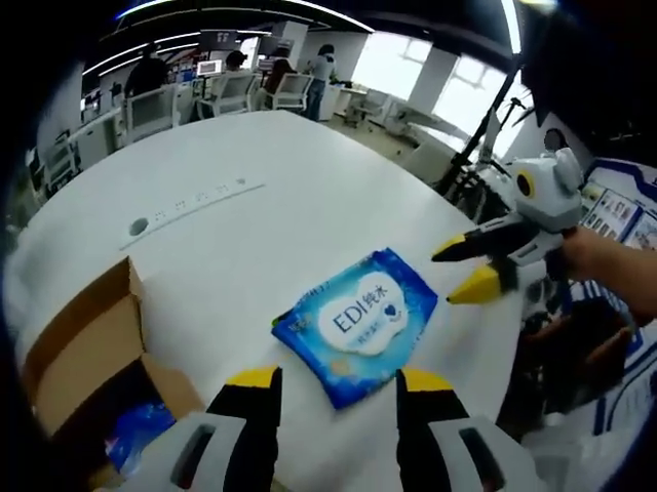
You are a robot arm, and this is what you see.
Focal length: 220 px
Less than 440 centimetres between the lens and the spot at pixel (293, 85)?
yes
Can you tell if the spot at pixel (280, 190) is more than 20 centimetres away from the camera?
yes
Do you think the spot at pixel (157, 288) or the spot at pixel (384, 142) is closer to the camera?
the spot at pixel (157, 288)
